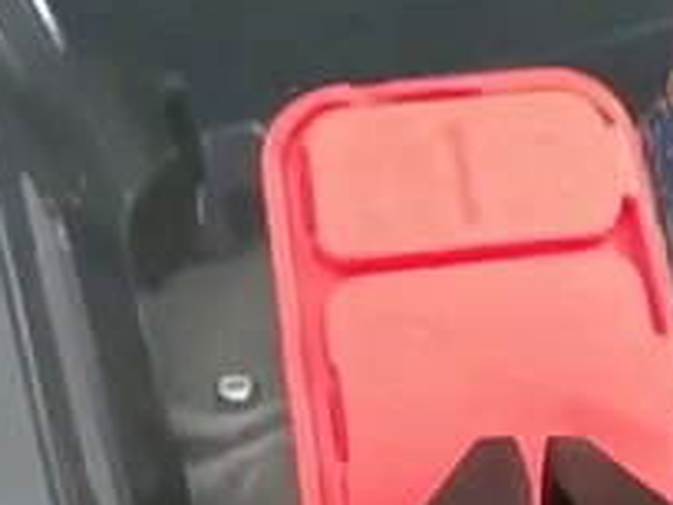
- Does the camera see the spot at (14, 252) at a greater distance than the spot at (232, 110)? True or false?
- false
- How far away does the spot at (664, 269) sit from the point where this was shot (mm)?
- about 126 mm
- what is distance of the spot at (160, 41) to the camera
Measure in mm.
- about 196 mm
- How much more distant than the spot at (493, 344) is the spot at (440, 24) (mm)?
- about 96 mm
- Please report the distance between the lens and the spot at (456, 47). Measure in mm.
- about 225 mm
